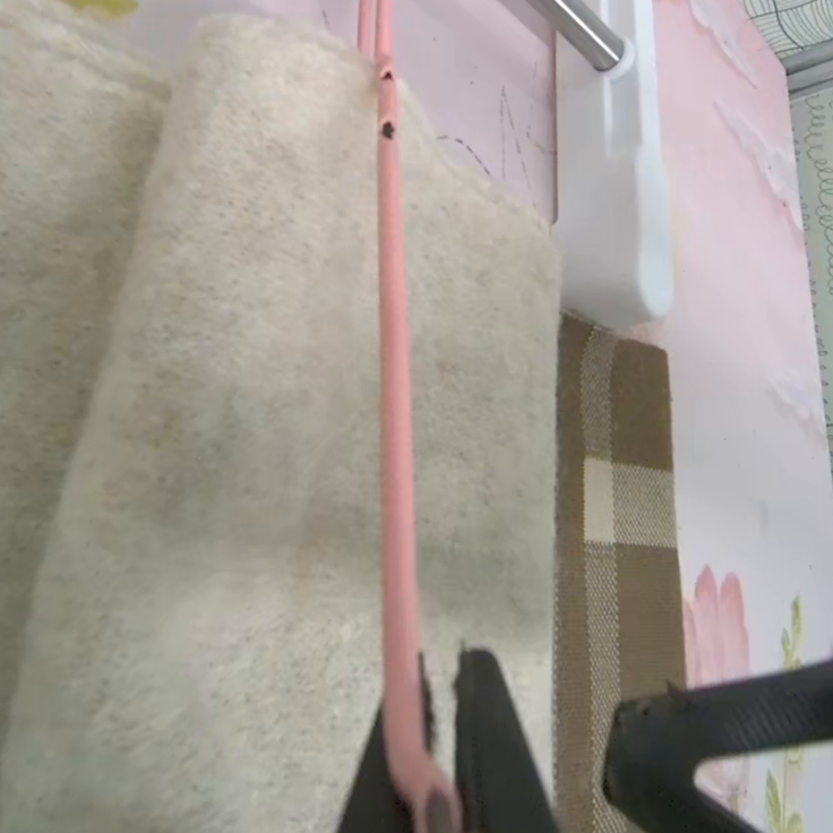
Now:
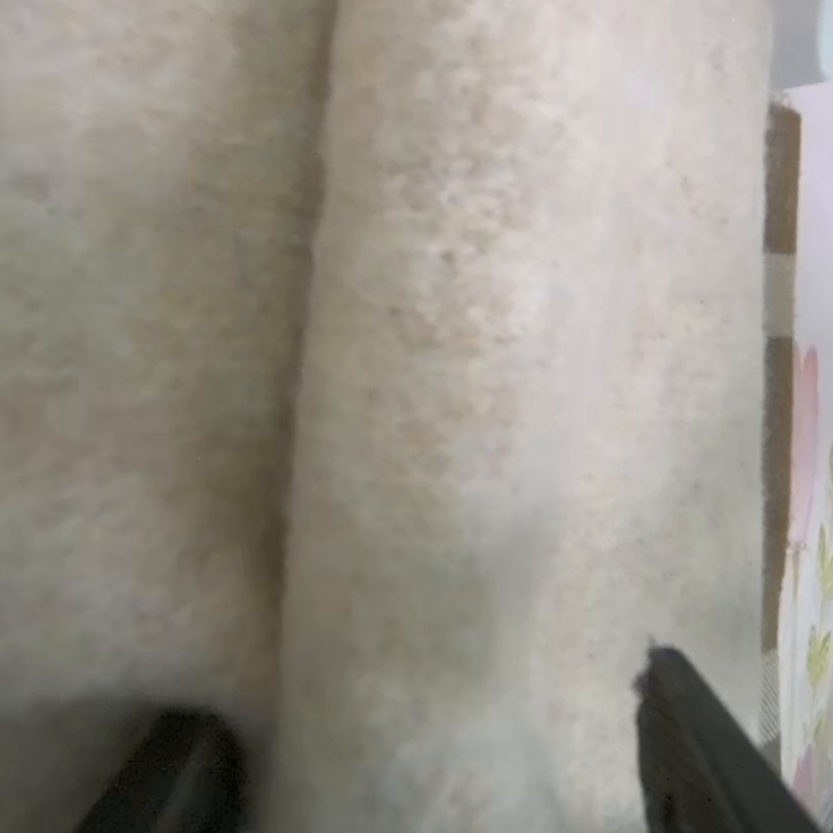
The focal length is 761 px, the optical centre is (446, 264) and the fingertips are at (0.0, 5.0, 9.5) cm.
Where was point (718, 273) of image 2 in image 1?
[484, 436]
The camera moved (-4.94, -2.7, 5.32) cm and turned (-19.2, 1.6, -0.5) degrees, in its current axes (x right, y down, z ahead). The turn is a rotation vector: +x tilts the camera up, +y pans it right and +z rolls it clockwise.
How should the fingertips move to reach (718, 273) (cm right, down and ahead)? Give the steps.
In image 1: (484, 436)
Lens distortion: small
Without the rotation = (484, 436) rotated by (19.2, -1.6, 0.5) degrees = (462, 178)
Disparity in x = 462 − 718 = -256 px
Pixels from centre = 462 − 446 = 16 px
Depth = (focal length × move right − pixels from centre × move ahead) / disparity = (761 × (-4.94) − 16 × 5.32) / (-256) = (-3759.34 − 85.12) / (-256) = -3844.46 / (-256) = 15.0 cm
Right of the camera = (x − centre x) × depth / focal length = (718 − 446) × 15.0 / 761 = 5.4 cm
Down from the camera = (y − centre y) × depth / focal length = (273 − 264) × 15.0 / 761 = 0.2 cm
From the fingertips = (right, down, depth) − fingertips = (5.4, 0.2, 15.0) − (0.0, 5.0, 9.5) = (5.4, -4.8, 5.5) cm
If I closed now, would that point be between the fingertips? no
